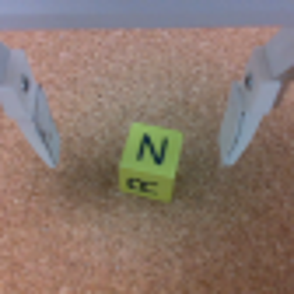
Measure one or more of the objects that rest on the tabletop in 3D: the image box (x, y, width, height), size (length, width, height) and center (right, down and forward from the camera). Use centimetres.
1. yellow letter cube: [119, 122, 63, 81], [3.5, 3.4, 3.5], [0.3, 1.2, 24.2] cm

